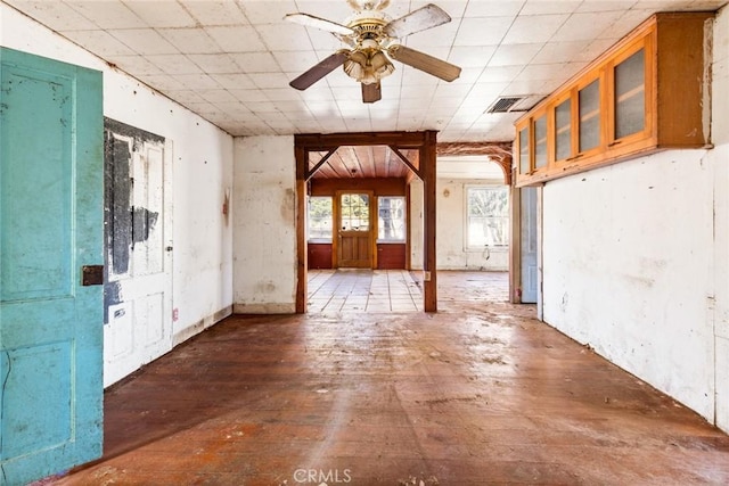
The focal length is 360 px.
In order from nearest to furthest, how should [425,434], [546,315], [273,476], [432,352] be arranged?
1. [273,476]
2. [425,434]
3. [432,352]
4. [546,315]

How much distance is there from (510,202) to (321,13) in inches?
179

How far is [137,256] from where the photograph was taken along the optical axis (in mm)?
3191

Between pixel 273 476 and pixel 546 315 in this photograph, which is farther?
pixel 546 315

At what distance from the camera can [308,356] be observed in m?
3.49

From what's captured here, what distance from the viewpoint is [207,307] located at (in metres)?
4.54

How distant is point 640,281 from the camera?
2859 millimetres

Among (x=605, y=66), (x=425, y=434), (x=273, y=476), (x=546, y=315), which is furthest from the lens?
(x=546, y=315)

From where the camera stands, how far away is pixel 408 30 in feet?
5.99

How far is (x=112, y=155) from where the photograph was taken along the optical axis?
9.52 feet

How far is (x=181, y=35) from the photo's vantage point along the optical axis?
2.52m

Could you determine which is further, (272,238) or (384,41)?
(272,238)

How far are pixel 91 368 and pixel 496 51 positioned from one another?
3378 mm

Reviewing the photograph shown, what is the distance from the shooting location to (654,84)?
232 cm

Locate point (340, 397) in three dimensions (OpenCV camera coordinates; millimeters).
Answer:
(-179, 1130, 2625)

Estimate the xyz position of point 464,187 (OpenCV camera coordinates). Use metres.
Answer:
(2.79, -1.56, 10.05)

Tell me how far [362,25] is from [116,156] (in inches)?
92.5

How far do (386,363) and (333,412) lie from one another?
975 mm

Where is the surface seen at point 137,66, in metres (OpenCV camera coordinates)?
(-1.87, -1.45, 2.96)

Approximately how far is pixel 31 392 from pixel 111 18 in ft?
7.30

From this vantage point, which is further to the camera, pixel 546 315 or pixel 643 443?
pixel 546 315

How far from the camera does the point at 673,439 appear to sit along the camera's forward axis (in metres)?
2.08

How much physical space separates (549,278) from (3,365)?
4901 millimetres
